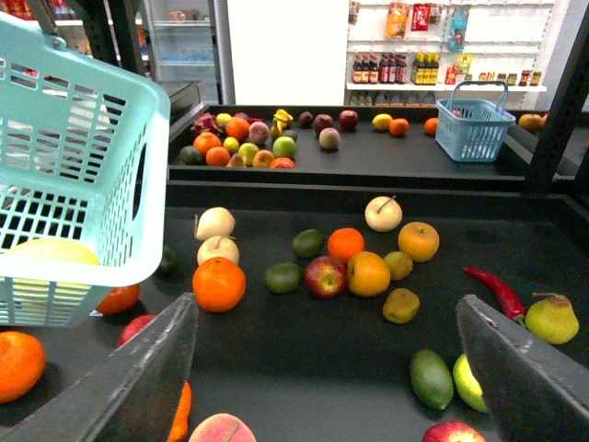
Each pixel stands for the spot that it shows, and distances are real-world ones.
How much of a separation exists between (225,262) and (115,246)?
0.911 ft

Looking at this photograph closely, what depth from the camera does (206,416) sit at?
20.24 inches

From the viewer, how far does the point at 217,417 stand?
17.88 inches

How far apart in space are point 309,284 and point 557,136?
735 millimetres

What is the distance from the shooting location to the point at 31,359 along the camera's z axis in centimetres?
52.3

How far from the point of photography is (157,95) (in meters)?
0.41

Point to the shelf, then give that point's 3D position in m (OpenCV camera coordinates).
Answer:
[367, 363], at (0.117, 0.221, 0.586)

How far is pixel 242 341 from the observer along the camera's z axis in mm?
629

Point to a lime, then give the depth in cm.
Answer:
(430, 377), 51.7 cm

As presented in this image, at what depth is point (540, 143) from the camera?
94.9cm

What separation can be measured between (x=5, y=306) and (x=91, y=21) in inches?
28.83

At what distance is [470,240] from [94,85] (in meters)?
0.83

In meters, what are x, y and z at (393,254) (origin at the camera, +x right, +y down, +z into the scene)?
(0.208, 0.061, 0.775)

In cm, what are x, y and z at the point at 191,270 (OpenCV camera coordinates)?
(-22.1, 9.6, 78.6)

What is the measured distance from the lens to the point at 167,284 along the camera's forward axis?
75.0 centimetres

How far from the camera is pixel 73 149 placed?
19.17 inches

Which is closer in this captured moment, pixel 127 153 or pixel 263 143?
pixel 127 153

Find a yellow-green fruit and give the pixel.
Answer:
(468, 382)

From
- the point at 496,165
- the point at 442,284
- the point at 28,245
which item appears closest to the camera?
the point at 28,245

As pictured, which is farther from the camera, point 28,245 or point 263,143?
point 263,143
